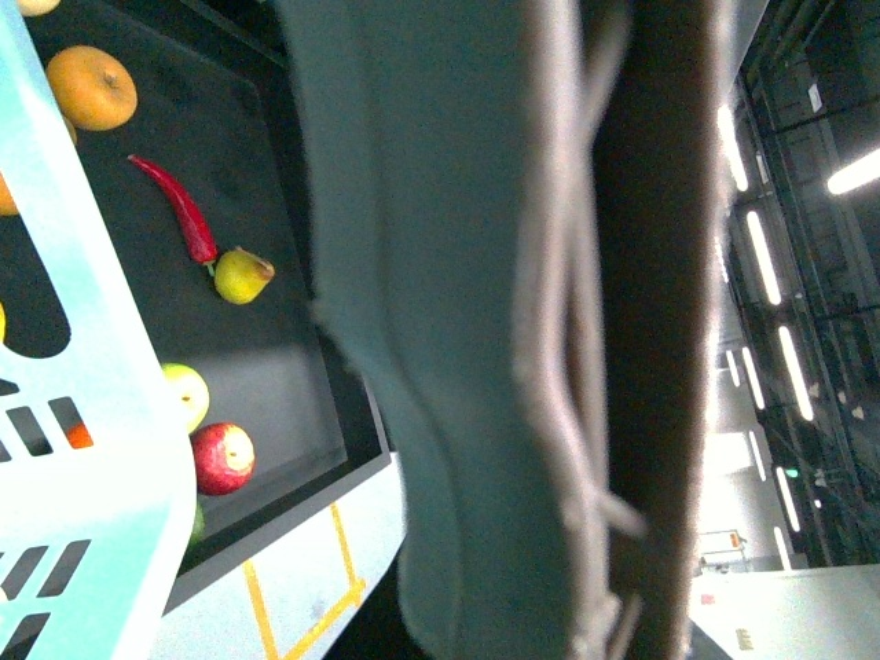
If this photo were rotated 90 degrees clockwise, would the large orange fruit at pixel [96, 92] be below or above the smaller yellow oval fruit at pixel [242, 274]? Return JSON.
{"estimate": "above"}
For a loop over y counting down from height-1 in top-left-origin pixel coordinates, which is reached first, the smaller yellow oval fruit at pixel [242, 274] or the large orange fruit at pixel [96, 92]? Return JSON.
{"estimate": "the smaller yellow oval fruit"}
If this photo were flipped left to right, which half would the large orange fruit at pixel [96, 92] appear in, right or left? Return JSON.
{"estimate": "right"}
